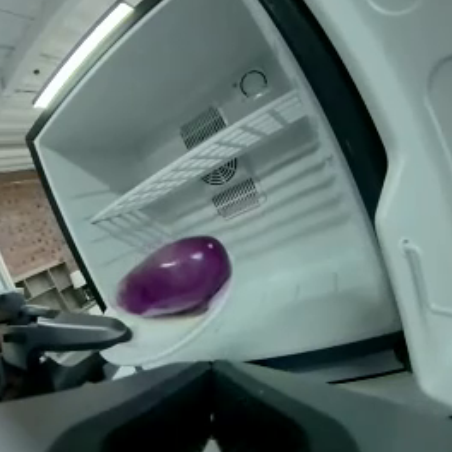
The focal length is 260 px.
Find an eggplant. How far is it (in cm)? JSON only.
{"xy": [173, 274], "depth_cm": 18.1}
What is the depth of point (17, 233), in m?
2.578
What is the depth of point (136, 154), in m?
0.539
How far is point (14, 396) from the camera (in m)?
0.166
